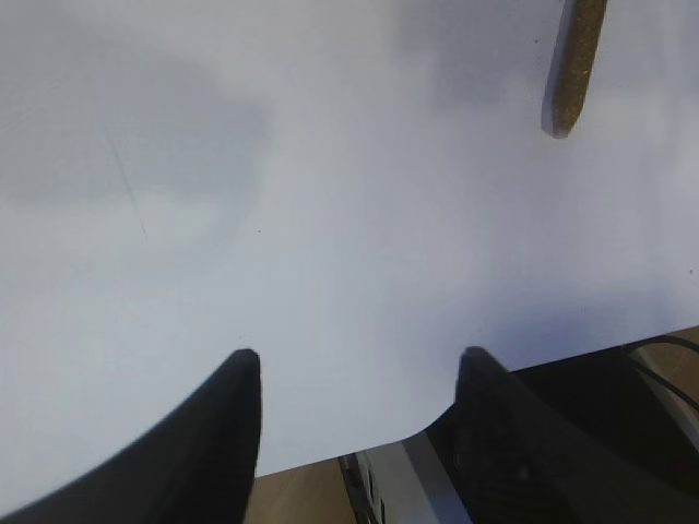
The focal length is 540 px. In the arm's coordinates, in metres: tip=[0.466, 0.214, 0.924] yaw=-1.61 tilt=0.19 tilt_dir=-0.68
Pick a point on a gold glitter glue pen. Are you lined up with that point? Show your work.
Gold glitter glue pen: pixel (585, 19)
Where the gripper would land: (319, 240)
Offset right in the picture ≈ 0.123 m
Offset up in the picture ≈ 0.106 m
Picture right, in the arm's axes = (cos(yaw), sin(yaw)) = (cos(-1.61), sin(-1.61)) = (-0.039, -0.999)
Picture up, in the arm's axes = (-sin(yaw), cos(yaw)) = (0.999, -0.039)
Move = offset right × picture right + offset up × picture up = 0.123 × (-0.039, -0.999) + 0.106 × (0.999, -0.039) = (0.101, -0.127) m
Goal = tip + move = (0.466, 0.214) + (0.101, -0.127) = (0.567, 0.087) m
Length of the move = √(0.101² + (-0.127)²) = 0.162 m
Lined up (within 0.02 m)? 0.162 ≥ 0.02, so no
